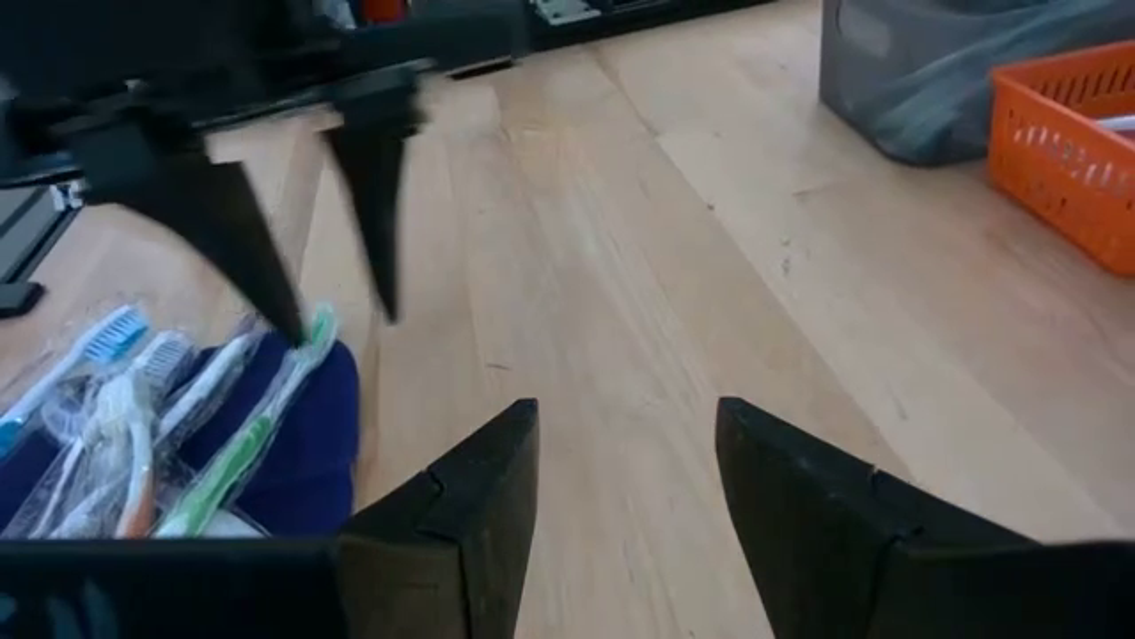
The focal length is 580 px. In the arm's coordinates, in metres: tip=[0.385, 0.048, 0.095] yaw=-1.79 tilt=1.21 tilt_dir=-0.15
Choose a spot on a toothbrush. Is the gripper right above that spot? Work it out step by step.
Toothbrush: pixel (187, 520)
Going straight down, the gripper lands at: (659, 622)
Error right in the picture ≈ -0.156 m
Error up in the picture ≈ 0.031 m
Picture right, in the arm's axes = (cos(yaw), sin(yaw)) = (cos(-1.79), sin(-1.79)) = (-0.217, -0.976)
Picture up, in the arm's axes = (-sin(yaw), cos(yaw)) = (0.976, -0.217)
Move = error right × picture right + error up × picture up = -0.156 × (-0.217, -0.976) + 0.031 × (0.976, -0.217) = (0.064, 0.146) m
Target = tip + move = (0.385, 0.048) + (0.064, 0.146) = (0.449, 0.194) m
Length of the move = √(0.064² + 0.146²) = 0.159 m
Lined up (within 0.02 m)? 0.159 ≥ 0.02, so no
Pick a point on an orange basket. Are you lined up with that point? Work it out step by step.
Orange basket: pixel (1061, 160)
Going straight down, the gripper lands at: (659, 622)
Error right in the picture ≈ 0.199 m
Error up in the picture ≈ 0.167 m
Picture right, in the arm's axes = (cos(yaw), sin(yaw)) = (cos(-1.79), sin(-1.79)) = (-0.217, -0.976)
Picture up, in the arm's axes = (-sin(yaw), cos(yaw)) = (0.976, -0.217)
Move = error right × picture right + error up × picture up = 0.199 × (-0.217, -0.976) + 0.167 × (0.976, -0.217) = (0.120, -0.230) m
Target = tip + move = (0.385, 0.048) + (0.120, -0.230) = (0.505, -0.182) m
Length of the move = √(0.120² + (-0.230)²) = 0.259 m
Lined up (within 0.02 m)? 0.259 ≥ 0.02, so no
